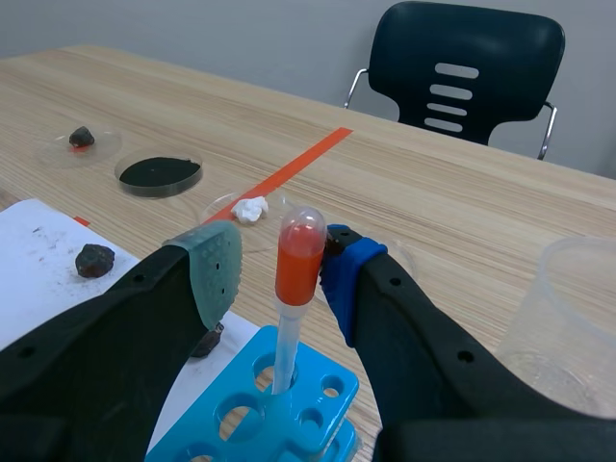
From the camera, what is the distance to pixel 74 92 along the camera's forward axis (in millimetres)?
573

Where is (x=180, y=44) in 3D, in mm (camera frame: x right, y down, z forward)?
(-395, -546, 1104)

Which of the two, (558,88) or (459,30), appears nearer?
(459,30)

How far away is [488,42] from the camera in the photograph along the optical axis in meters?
0.891

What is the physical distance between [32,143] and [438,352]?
538 millimetres

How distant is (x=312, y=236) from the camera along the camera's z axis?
0.094 metres

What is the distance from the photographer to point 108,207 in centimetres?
35.5

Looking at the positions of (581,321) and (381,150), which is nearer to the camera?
(581,321)

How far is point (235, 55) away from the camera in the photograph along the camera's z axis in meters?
1.118

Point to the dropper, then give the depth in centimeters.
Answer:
(300, 253), 9.5 centimeters

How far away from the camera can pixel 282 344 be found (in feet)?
0.393

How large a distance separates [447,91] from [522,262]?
2.676 ft

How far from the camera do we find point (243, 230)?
335mm

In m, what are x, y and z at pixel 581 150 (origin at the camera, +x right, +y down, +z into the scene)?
(0.992, -0.291, 1.378)

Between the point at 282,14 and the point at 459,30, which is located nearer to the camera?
the point at 459,30

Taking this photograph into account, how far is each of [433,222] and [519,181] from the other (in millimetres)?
144

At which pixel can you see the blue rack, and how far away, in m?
(309, 409), 0.144 m

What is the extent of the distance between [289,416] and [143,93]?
58.3 centimetres

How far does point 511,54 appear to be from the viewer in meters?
0.876
